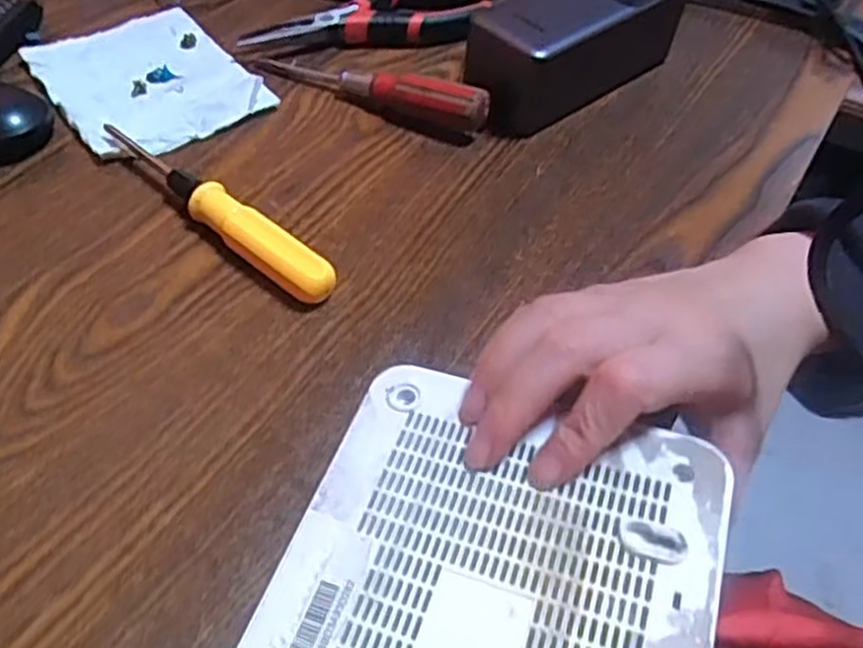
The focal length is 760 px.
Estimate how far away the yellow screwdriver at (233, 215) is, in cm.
35.5
